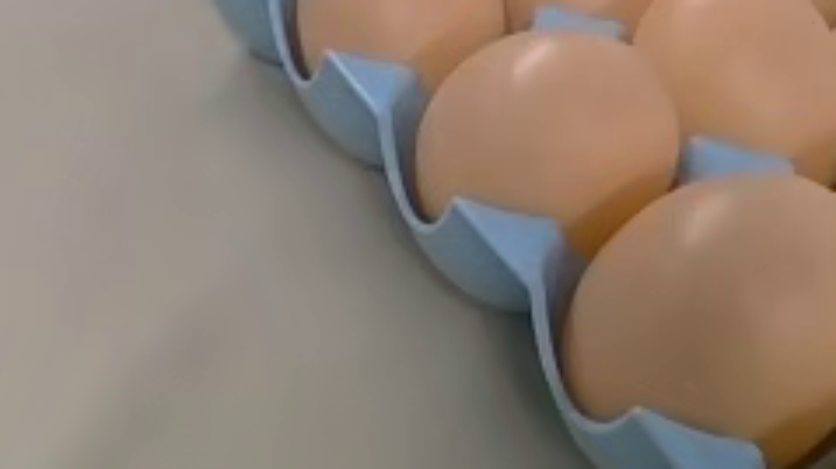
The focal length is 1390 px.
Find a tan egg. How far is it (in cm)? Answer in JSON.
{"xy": [557, 124], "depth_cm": 22.8}
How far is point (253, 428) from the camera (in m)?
0.217
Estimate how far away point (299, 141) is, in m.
0.293
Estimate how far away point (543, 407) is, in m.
0.232
